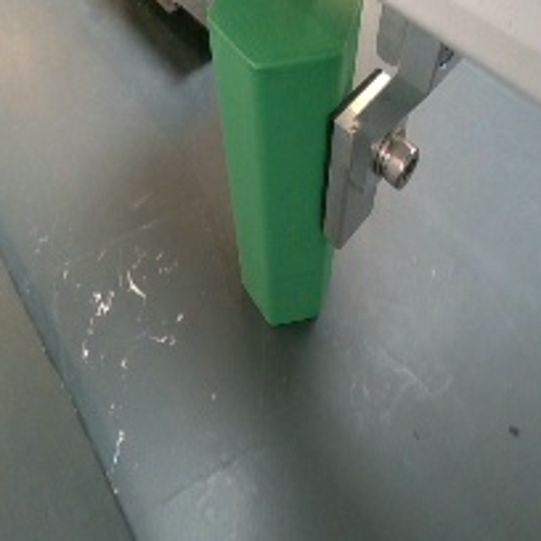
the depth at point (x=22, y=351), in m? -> 0.16
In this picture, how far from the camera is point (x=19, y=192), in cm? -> 22
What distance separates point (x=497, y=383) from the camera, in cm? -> 16
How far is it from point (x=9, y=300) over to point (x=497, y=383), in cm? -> 20
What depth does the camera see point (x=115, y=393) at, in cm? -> 17
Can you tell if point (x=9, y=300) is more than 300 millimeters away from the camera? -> no
